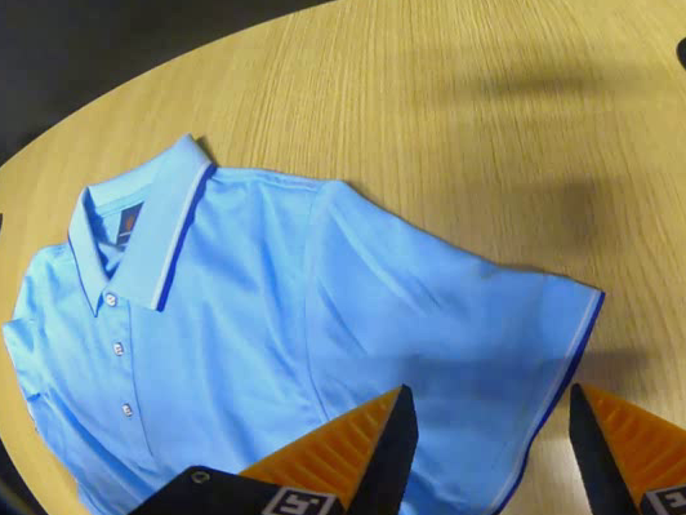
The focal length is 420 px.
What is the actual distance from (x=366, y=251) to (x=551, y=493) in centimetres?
14.2

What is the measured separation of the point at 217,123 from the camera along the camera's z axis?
0.879 ft

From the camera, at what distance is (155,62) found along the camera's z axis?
1.091 ft

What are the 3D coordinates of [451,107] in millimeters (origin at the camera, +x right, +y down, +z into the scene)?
(51, -85, 191)

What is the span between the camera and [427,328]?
6.60 inches

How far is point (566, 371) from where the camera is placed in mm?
140

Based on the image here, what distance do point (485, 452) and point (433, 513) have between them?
0.041 meters

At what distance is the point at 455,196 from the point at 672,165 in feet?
0.339

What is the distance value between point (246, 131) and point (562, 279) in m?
0.207

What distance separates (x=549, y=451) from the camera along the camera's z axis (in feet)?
0.435

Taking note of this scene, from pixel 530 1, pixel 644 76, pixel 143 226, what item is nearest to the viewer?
pixel 644 76

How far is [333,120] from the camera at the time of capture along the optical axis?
8.72 inches

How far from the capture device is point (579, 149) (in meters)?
0.159

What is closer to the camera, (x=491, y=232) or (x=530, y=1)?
(x=491, y=232)

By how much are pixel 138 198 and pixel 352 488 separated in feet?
0.865

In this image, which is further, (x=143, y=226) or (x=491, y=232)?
(x=143, y=226)

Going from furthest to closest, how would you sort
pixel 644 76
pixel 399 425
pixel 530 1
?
1. pixel 530 1
2. pixel 644 76
3. pixel 399 425

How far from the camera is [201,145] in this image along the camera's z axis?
0.271m

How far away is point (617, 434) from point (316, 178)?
0.611 feet

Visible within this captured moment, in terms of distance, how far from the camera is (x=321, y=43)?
251 mm

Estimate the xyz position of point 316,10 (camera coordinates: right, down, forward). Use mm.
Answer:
(-37, -208, 270)

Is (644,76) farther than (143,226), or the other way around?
(143,226)

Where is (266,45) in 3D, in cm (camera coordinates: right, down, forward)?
(-7.1, -17.3, 27.7)
